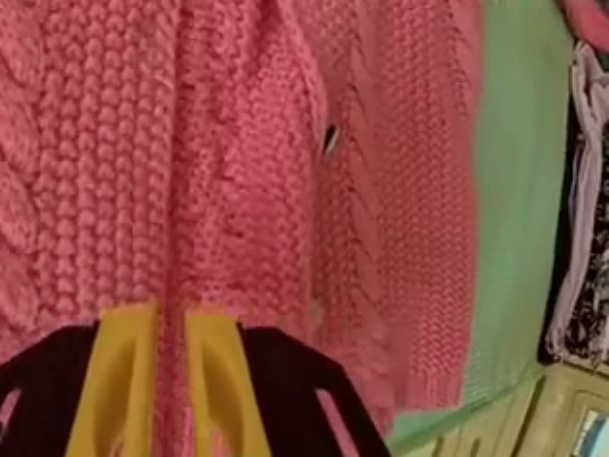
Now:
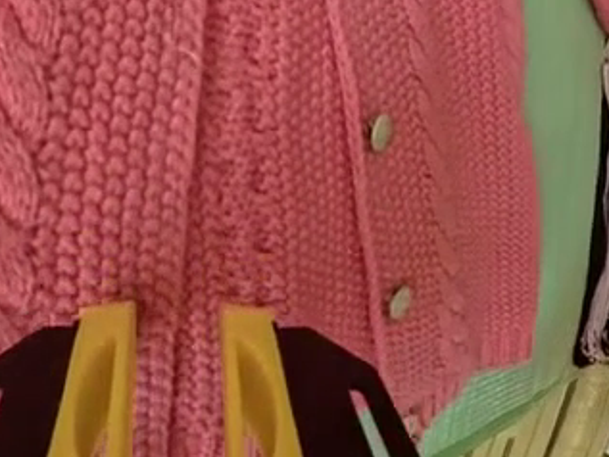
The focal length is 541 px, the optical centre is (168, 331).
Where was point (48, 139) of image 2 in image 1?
[41, 170]
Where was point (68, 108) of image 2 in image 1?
[57, 140]
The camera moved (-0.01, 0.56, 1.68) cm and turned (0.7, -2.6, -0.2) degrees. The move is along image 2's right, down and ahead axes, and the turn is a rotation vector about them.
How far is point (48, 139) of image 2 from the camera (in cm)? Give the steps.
Same point in image 1: (41, 170)
Lens distortion: too large to triangulate
Depth ≈ 12.3 cm
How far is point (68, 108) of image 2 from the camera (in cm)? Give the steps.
Same point in image 1: (57, 140)
Lens distortion: too large to triangulate
Depth ≈ 12.3 cm
